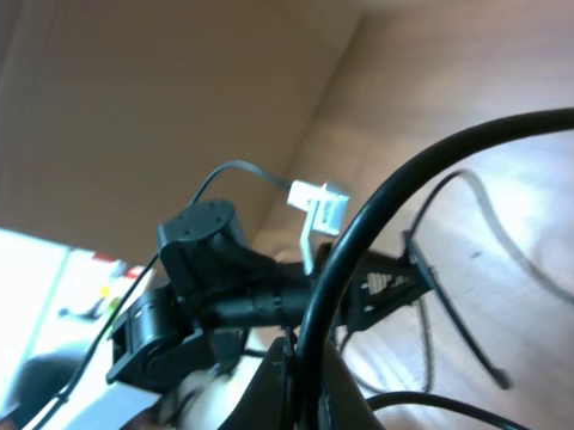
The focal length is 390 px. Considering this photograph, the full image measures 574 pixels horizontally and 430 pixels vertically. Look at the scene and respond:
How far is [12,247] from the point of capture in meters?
2.27

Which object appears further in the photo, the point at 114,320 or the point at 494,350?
the point at 494,350

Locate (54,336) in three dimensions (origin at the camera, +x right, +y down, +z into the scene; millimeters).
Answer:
(-1452, 760, 2484)

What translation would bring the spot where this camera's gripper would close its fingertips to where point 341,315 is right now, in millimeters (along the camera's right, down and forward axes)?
(42, 51, 234)

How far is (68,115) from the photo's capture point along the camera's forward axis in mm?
786

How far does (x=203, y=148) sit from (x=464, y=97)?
1.834 ft

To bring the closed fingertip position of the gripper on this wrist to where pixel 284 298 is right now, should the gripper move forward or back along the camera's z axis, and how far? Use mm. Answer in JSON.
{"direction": "forward", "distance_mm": 231}

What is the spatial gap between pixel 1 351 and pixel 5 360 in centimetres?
6.4

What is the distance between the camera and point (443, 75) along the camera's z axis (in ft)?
2.17

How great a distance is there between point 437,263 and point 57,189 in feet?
2.49

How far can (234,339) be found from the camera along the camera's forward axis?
349mm

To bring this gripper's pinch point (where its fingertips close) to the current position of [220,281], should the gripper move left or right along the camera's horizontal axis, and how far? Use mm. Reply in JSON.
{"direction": "left", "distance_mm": 59}

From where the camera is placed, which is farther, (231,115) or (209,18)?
(231,115)

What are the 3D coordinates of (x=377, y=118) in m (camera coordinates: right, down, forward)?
(0.182, -0.193, 0.771)

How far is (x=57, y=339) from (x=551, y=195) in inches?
110.76

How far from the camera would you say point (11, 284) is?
7.626 ft

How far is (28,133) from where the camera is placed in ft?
2.54

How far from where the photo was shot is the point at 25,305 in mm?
2387

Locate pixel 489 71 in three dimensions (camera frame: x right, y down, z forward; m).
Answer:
(0.317, -0.225, 0.587)

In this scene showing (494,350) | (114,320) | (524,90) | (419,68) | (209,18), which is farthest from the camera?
(209,18)

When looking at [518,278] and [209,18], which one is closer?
[518,278]

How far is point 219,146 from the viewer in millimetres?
911

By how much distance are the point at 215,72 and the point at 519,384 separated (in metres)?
0.78

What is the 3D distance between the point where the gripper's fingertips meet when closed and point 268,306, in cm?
23.8

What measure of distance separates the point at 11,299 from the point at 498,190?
8.861 ft

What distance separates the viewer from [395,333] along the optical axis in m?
0.59

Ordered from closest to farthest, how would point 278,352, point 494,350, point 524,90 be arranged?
point 278,352, point 494,350, point 524,90
